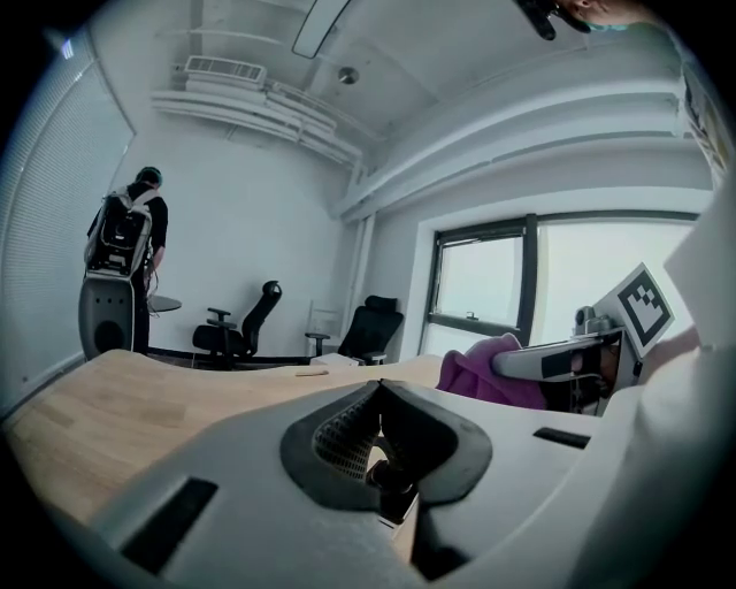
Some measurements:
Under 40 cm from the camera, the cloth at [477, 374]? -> yes
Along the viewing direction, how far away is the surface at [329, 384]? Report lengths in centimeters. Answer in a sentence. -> Relative to the camera, the surface at [329, 384] sits at a depth of 47 cm.
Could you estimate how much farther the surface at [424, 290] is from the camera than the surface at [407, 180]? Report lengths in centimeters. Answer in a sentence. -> Along the viewing axis, the surface at [424, 290] lies beyond the surface at [407, 180] by 36 cm.
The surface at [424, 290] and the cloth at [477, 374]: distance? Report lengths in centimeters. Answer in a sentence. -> The Euclidean distance from the surface at [424, 290] to the cloth at [477, 374] measures 154 cm.
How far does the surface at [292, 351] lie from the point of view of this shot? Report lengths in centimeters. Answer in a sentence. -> The surface at [292, 351] is at a depth of 195 cm.
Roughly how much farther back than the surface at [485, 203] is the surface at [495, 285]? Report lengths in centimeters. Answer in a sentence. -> Compared with the surface at [485, 203], the surface at [495, 285] is farther from the lens by 20 cm.
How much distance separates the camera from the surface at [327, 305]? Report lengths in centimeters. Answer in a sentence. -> The camera sees the surface at [327, 305] at a depth of 218 cm.
